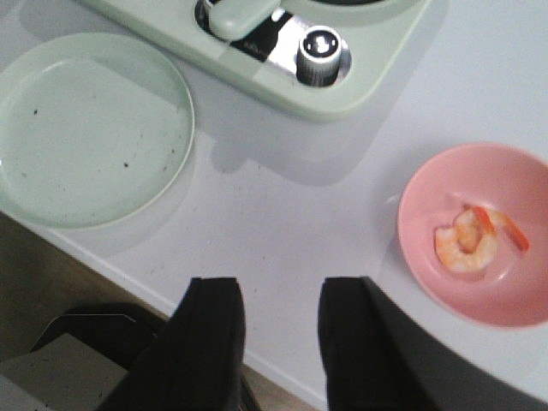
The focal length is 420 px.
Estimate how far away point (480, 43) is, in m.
0.406
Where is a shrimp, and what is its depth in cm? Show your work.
Position in the image: (467, 246)
Endpoints: (455, 220), (480, 269)
Span in the image = √((480 − 455)² + (269 − 220)²) = 55 px
Physical span ≈ 4.1 cm
Distance from the camera = focal length × physical span ÷ span in the image = 420 × 4.1 ÷ 55 = 31.3 cm
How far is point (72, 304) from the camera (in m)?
1.143
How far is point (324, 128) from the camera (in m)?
0.380
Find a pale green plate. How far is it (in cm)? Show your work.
Position in the image: (98, 113)
Endpoints: (97, 33), (97, 224)
Span in the image = 224 − 33 = 191 px
Physical span ≈ 17.4 cm
Distance from the camera = focal length × physical span ÷ span in the image = 420 × 17.4 ÷ 191 = 38.3 cm
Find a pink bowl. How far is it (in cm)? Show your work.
Position in the image: (497, 175)
Endpoints: (472, 144), (472, 318)
Span in the image = 318 − 144 = 174 px
Physical span ≈ 12.3 cm
Distance from the camera = focal length × physical span ÷ span in the image = 420 × 12.3 ÷ 174 = 29.7 cm
